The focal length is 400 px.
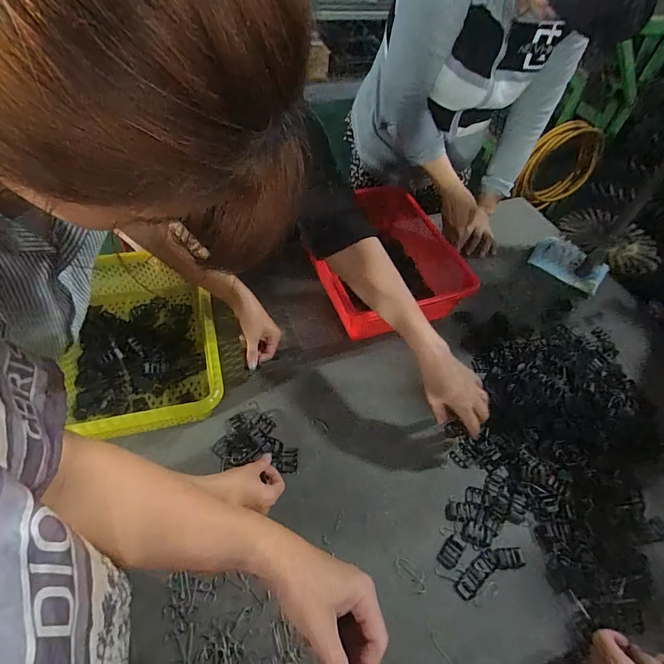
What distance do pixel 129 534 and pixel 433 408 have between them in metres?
0.518

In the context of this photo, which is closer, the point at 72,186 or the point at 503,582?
the point at 72,186

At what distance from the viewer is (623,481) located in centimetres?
63.3

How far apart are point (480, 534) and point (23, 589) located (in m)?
0.569

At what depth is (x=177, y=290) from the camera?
2.661 feet

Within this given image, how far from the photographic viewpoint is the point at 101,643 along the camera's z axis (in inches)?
9.57

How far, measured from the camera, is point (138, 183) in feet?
0.624

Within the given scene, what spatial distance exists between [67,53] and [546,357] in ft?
2.703

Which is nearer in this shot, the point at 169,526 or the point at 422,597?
the point at 169,526

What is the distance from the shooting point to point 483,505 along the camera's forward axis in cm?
61.0

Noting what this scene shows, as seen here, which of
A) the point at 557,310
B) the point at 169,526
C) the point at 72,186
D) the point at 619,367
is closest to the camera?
the point at 72,186

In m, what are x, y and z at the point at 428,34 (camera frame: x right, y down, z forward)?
(0.173, -0.536, 0.719)

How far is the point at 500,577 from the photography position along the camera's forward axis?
556 millimetres

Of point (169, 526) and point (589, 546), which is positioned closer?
point (169, 526)

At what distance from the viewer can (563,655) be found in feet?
1.660

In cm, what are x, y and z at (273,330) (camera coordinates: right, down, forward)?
(-9.9, -0.3, 67.4)

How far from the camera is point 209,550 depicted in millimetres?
317

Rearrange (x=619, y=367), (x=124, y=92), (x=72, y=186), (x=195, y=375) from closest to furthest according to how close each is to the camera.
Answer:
(x=124, y=92)
(x=72, y=186)
(x=195, y=375)
(x=619, y=367)

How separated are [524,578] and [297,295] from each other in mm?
619

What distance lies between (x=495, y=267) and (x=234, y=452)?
733 millimetres

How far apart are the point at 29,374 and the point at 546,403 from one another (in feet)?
2.407

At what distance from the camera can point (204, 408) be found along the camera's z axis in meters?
0.579

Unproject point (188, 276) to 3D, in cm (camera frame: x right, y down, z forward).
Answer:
(-23.2, -8.9, 64.4)
